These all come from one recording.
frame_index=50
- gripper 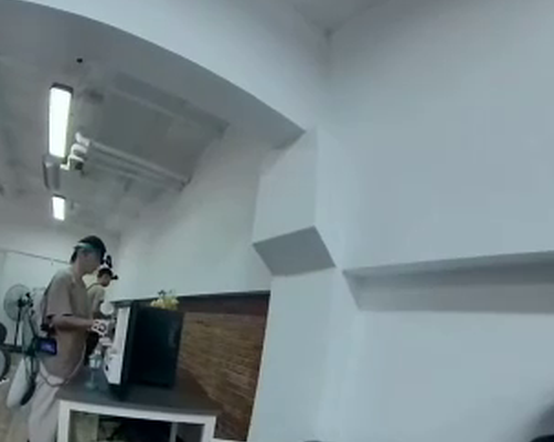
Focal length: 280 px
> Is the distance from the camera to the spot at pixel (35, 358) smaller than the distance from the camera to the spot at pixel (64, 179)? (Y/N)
Y
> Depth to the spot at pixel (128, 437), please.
1.63 m
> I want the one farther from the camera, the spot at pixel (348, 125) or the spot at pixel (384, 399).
the spot at pixel (348, 125)
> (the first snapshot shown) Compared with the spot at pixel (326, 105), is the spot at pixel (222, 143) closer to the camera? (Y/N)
N
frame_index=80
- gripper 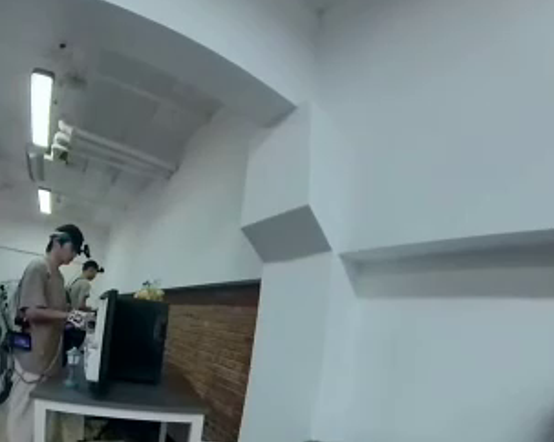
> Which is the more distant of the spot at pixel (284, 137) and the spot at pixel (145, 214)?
the spot at pixel (145, 214)
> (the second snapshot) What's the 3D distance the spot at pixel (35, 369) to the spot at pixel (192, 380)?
1.18 m
